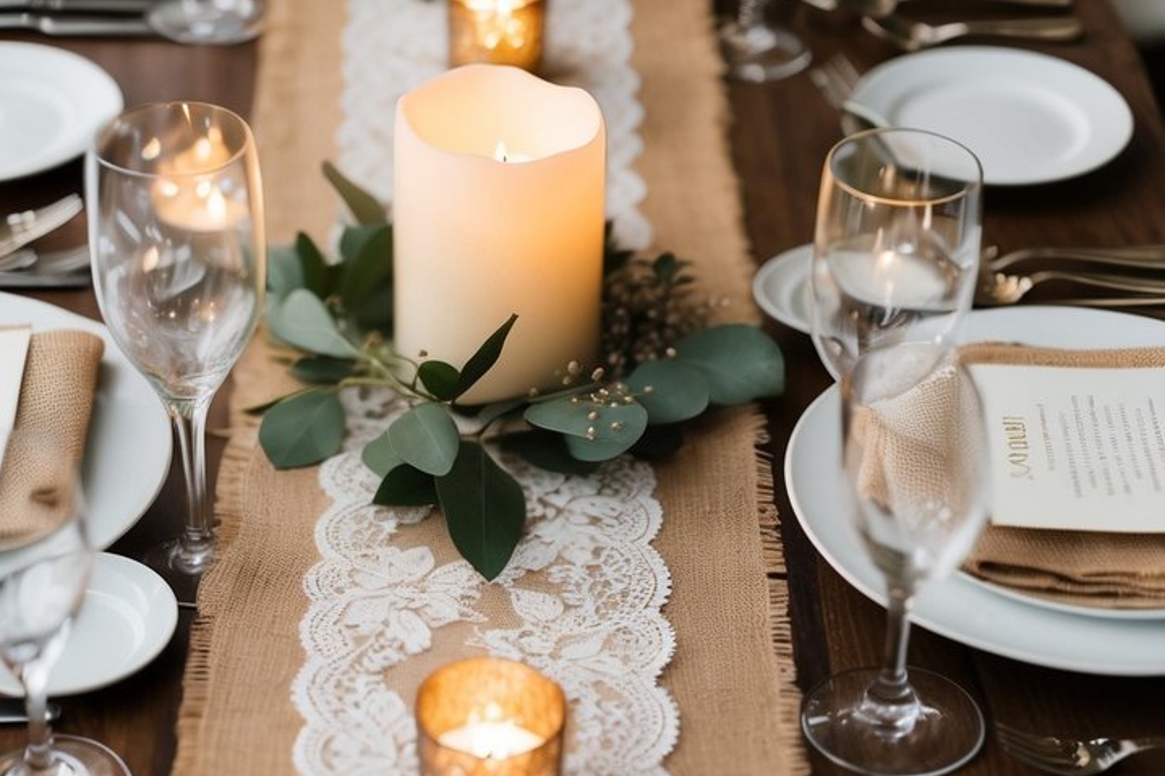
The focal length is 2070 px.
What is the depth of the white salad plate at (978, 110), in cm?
144.3
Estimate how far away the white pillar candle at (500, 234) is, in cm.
109.7
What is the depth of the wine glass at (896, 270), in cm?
105.8
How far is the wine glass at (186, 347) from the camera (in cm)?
100.0
